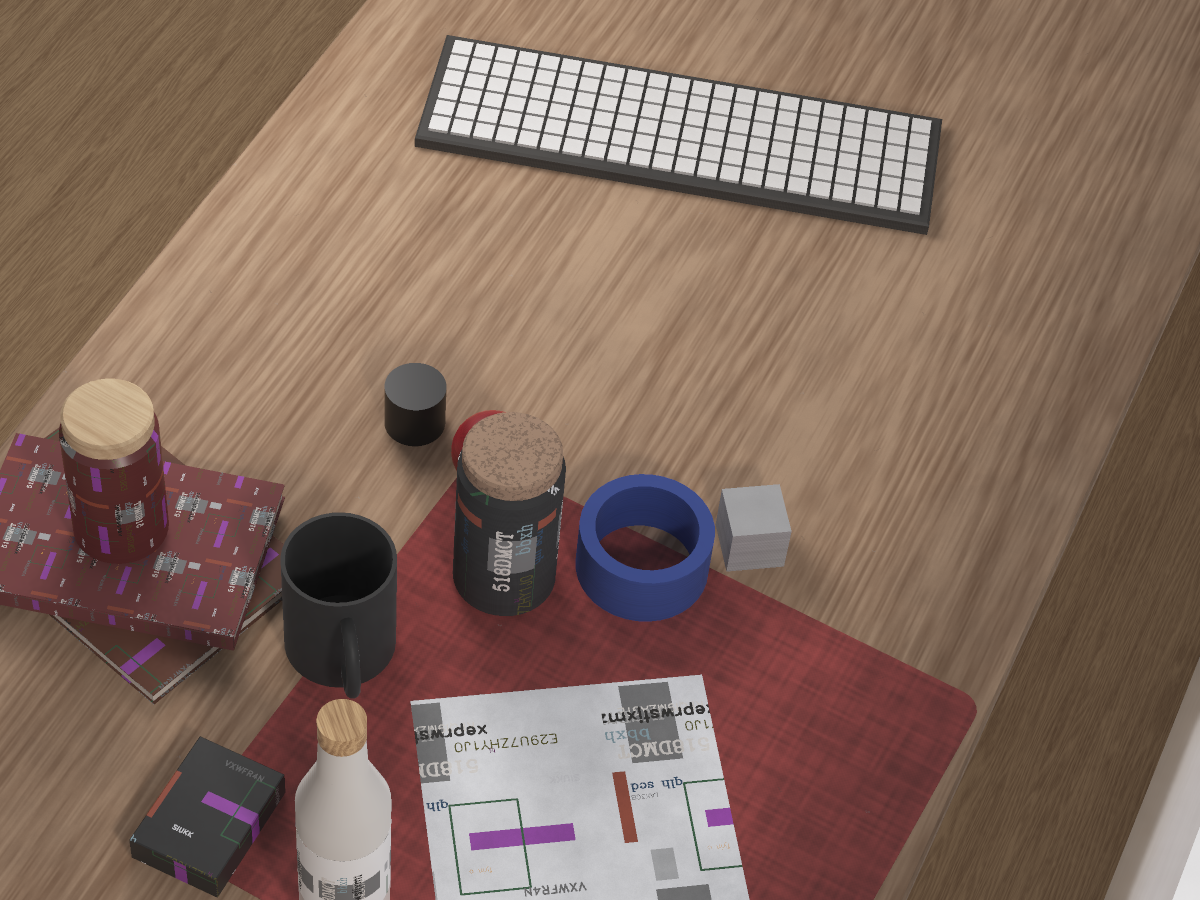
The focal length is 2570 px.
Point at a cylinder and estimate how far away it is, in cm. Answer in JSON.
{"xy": [415, 404], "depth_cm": 192.5}
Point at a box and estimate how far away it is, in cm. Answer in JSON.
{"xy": [207, 816], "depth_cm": 171.5}
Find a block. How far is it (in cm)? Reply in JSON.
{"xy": [753, 527], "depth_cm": 187.5}
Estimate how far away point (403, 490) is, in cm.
192.9
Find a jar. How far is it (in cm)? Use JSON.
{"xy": [508, 513], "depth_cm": 176.0}
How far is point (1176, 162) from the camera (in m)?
2.208
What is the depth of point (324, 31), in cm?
317.0
